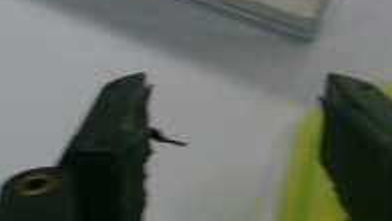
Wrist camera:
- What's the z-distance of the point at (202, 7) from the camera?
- 25.7 cm
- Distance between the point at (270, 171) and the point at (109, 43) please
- 11.4 cm
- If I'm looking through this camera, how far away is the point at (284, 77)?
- 22.7 cm
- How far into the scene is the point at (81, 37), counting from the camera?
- 24.7 cm
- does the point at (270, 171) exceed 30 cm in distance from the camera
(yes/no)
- no
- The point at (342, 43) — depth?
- 23.8 cm
